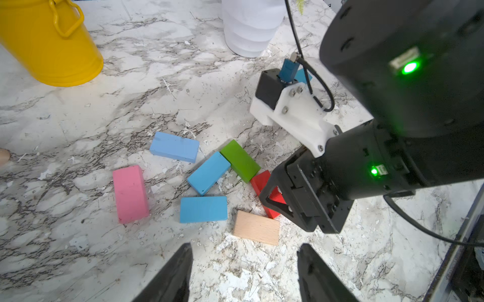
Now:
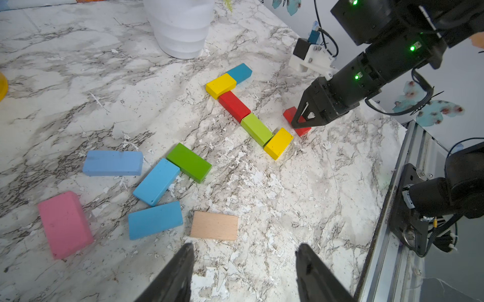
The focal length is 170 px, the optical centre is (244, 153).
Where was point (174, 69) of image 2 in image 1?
[236, 65]
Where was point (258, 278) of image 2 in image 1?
[291, 297]
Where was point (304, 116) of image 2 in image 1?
hidden
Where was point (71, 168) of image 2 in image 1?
[140, 145]
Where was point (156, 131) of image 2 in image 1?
[213, 124]
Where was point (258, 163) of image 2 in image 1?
hidden
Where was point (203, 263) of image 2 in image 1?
[239, 264]
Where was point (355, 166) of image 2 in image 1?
[415, 202]
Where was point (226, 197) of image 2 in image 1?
hidden
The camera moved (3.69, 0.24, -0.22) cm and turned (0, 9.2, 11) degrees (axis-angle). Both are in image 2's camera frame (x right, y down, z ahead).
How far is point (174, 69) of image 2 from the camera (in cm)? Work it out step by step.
Same point in image 1: (236, 65)
Lens distortion: small, but non-square pixels can throw off triangulation
Depth by eye ≈ 33.9 cm
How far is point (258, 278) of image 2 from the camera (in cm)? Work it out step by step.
Same point in image 1: (291, 297)
Lens distortion: small, but non-square pixels can throw off triangulation
Depth by eye ≈ 22.2 cm
